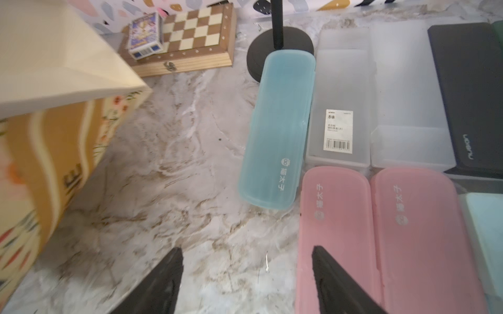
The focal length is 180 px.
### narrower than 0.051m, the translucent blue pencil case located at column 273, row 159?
no

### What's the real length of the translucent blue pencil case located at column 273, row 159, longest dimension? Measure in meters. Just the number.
0.220

